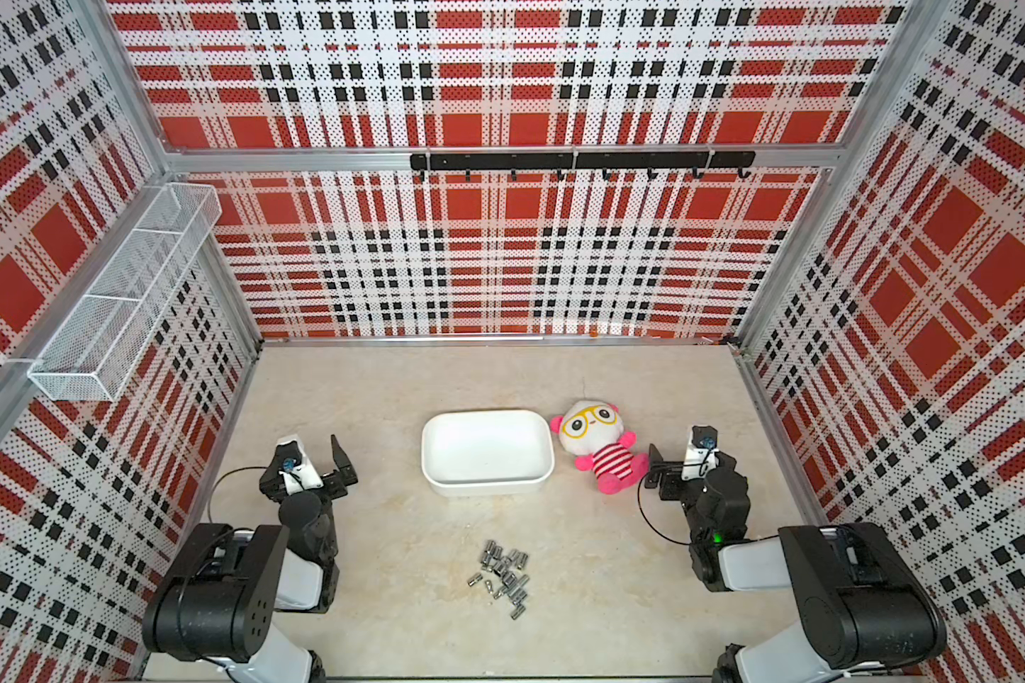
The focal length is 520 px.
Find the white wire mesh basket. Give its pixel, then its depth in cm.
(87, 356), 69.4 cm
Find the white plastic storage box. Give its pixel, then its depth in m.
(461, 450), 1.065 m
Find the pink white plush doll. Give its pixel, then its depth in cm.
(592, 431), 98.3 cm
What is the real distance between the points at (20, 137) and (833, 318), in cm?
129.2
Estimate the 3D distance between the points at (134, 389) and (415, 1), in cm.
74.4
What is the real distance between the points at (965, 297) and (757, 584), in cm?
49.9
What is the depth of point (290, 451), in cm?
75.0
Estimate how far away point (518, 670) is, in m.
0.791
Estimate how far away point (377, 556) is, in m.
0.905
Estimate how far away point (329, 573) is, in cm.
72.3
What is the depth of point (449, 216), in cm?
103.7
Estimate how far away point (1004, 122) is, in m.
0.662
